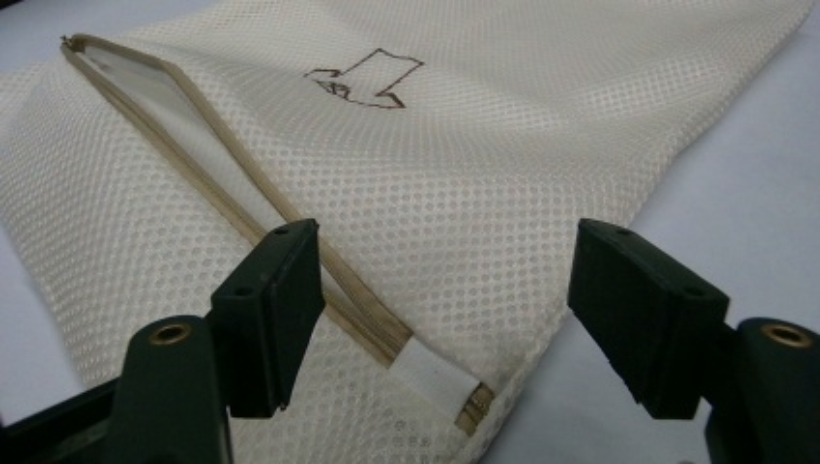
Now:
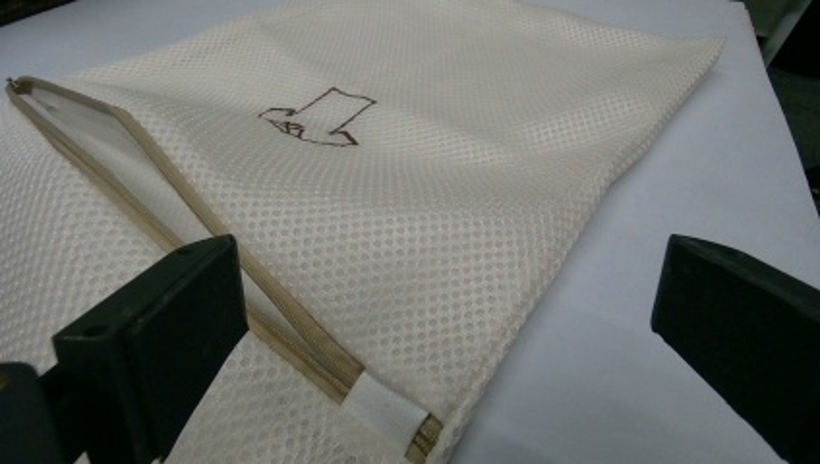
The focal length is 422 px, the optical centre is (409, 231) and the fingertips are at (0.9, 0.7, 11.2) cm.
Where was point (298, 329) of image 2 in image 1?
[347, 291]
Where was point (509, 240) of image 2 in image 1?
[567, 209]
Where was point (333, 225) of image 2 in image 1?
[384, 186]
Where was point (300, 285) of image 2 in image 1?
[349, 246]
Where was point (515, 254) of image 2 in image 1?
[573, 223]
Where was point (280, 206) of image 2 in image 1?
[329, 166]
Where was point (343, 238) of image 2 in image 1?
[394, 200]
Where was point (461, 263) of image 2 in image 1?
[516, 231]
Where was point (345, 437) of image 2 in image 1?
[393, 401]
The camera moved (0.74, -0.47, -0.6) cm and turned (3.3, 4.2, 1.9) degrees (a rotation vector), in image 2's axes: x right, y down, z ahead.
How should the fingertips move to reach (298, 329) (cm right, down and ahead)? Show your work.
In image 1: (347, 291)
Lens distortion: small
With the camera's turn undone = (347, 291) rotated by (-3.3, -4.2, -1.9) degrees = (317, 320)
Shift in x = 317 − 298 = 19 px
Pixels from centre = 317 − 409 = -92 px
Depth = (focal length × move right − pixels from centre × move ahead) / shift = (422 × 0.74 − (-92) × (-0.6)) / 19 = (312.28 − 55.2) / 19 = 257.08 / 19 = 13.5 cm
Right of the camera = (x − centre x) × depth / focal length = (298 − 409) × 13.5 / 422 = -3.6 cm
Down from the camera = (y − centre y) × depth / focal length = (329 − 231) × 13.5 / 422 = 3.1 cm
Offset = (right, down, depth) − fingertips = (-3.6, 3.1, 13.5) − (0.9, 0.7, 11.2) = (-4.5, 2.4, 2.3) cm
If I closed now, would that point be between the fingertips? no
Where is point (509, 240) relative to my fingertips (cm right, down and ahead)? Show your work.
In image 1: (567, 209)
Lens distortion: small
With the camera's turn undone = (567, 209) rotated by (-3.3, -4.2, -1.9) degrees = (532, 229)
Shift in x = 532 − 509 = 23 px
Pixels from centre = 532 − 409 = 123 px
Depth = (focal length × move right − pixels from centre × move ahead) / shift = (422 × 0.74 − 123 × (-0.6)) / 23 = (312.28 − (-73.8)) / 23 = 386.08 / 23 = 16.8 cm
Right of the camera = (x − centre x) × depth / focal length = (509 − 409) × 16.8 / 422 = 4.0 cm
Down from the camera = (y − centre y) × depth / focal length = (240 − 231) × 16.8 / 422 = 0.4 cm
Offset = (right, down, depth) − fingertips = (4.0, 0.4, 16.8) − (0.9, 0.7, 11.2) = (3.1, -0.3, 5.6) cm
If I closed now, would that point be between the fingertips? no
